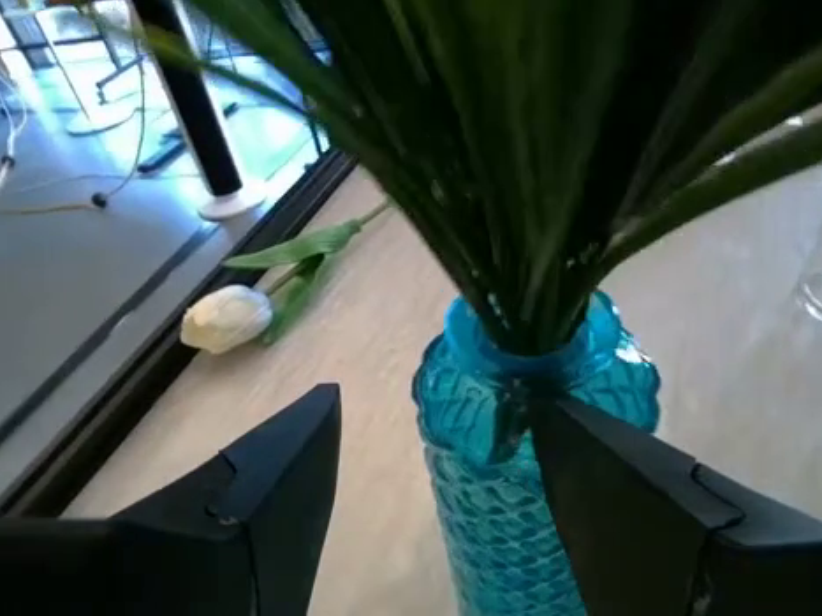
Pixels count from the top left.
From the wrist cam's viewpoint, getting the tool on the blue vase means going down.
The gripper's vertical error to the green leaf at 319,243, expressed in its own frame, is 32 millimeters down.
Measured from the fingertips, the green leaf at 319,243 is 267 millimeters away.
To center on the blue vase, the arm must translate right.
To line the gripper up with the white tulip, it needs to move 98 millimeters left.
